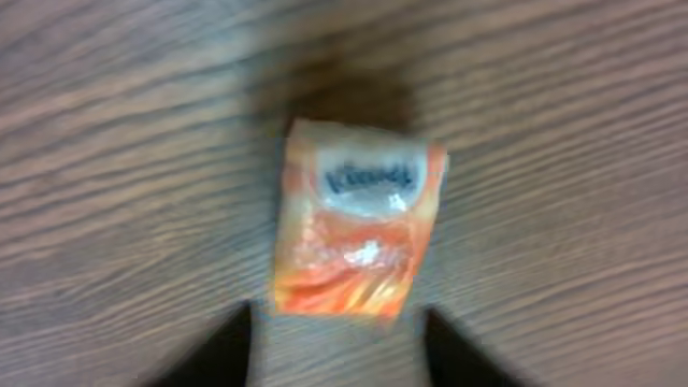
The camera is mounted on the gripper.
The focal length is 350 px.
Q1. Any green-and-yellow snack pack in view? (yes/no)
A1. No

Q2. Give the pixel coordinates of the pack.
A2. (x=357, y=219)

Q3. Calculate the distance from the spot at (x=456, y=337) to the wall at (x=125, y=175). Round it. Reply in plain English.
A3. I don't see any wall in this image.

